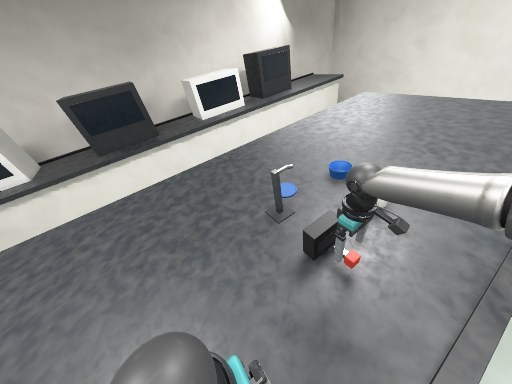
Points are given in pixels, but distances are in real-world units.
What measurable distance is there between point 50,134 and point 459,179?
3.613 m

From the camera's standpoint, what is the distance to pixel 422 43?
9.804 ft

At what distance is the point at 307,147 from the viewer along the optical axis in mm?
1262

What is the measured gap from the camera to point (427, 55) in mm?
3004

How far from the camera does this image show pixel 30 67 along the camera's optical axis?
6.726ft

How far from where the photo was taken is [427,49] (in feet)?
9.756

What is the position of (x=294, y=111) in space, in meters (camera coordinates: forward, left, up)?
(3.208, -0.658, 1.376)

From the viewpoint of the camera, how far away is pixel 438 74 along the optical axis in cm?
300.1

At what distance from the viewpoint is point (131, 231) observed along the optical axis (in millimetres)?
906

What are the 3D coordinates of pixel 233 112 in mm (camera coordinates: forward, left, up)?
(2649, 318, 1122)

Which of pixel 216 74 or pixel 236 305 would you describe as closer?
pixel 236 305

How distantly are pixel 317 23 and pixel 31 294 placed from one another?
5193mm

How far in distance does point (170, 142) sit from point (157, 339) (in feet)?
8.283

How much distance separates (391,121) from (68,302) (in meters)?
1.997

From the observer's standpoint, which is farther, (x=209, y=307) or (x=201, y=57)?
(x=201, y=57)

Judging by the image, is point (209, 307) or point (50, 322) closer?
point (209, 307)

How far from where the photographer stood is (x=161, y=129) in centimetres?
259.5

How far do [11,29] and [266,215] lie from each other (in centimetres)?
322.2

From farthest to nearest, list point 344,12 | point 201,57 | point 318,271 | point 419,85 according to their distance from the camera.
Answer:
1. point 344,12
2. point 419,85
3. point 201,57
4. point 318,271

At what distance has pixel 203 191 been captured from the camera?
3.497 feet

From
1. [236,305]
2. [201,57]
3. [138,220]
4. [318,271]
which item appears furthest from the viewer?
[201,57]

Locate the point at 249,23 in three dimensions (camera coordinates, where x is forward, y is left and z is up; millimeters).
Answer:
(3038, 105, 2728)

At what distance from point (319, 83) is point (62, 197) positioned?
151.24 inches
